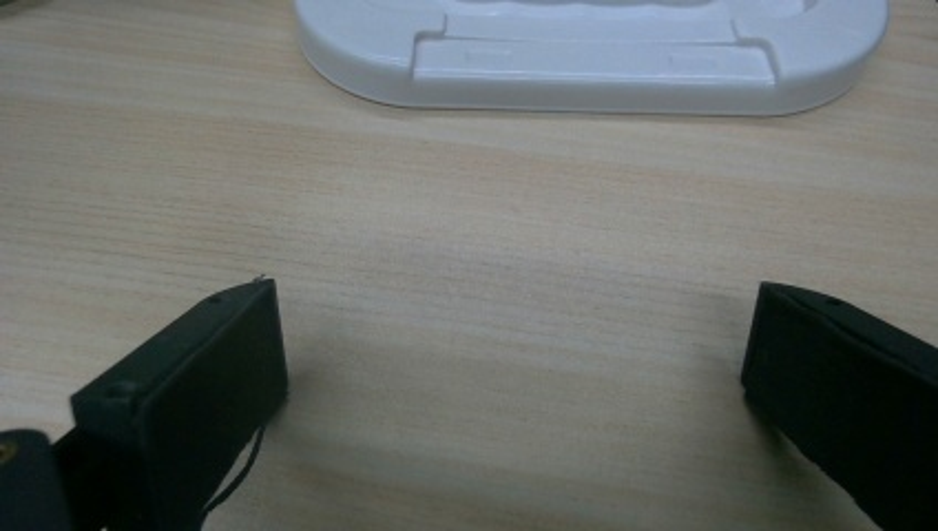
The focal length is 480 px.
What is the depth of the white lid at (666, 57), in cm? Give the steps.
Physical size ≈ 14.7 cm
Opposite edges: (308, 57), (866, 57)
Apparent size = 866 − 308 = 558 px
Depth = focal length × physical size / apparent size = 480 × 14.7 / 558 = 12.6 cm
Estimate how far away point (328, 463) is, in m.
0.090
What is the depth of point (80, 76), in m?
0.138
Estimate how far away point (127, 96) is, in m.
0.135
